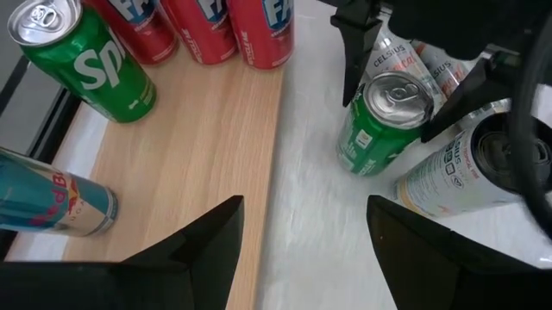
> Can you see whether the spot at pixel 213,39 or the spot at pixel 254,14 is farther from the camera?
Farther: the spot at pixel 213,39
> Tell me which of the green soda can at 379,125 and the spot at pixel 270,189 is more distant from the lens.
Farther: the spot at pixel 270,189
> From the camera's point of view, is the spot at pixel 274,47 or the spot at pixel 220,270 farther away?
The spot at pixel 274,47.
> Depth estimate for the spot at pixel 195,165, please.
293 mm, roughly.
